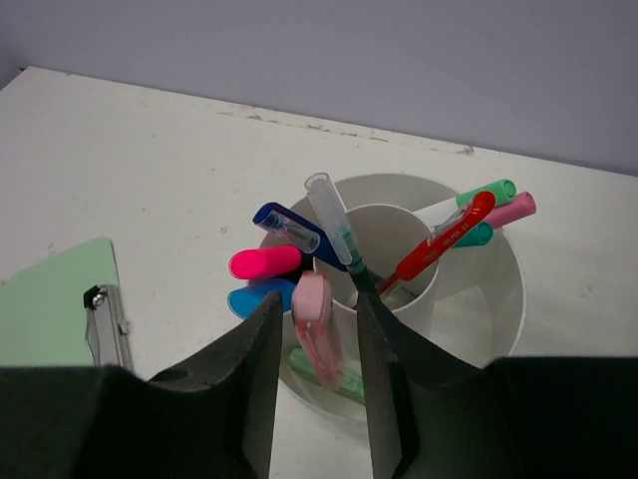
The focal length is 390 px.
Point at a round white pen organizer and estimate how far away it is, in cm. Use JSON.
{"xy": [475, 321], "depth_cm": 27.2}
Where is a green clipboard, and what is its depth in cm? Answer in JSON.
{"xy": [43, 313], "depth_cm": 34.8}
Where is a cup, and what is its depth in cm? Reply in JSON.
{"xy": [389, 230], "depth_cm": 21.4}
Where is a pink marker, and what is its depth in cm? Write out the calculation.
Position in the image: (260, 263)
Edges: (228, 267), (301, 258)
Apparent size = √((301 − 228)² + (267 − 258)²) = 74 px
Actual size ≈ 4.1 cm
Depth = focal length × actual size ÷ apparent size = 390 × 4.1 ÷ 74 = 21.6 cm
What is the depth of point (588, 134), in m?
0.313
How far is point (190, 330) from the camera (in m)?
0.317
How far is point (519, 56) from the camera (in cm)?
28.5
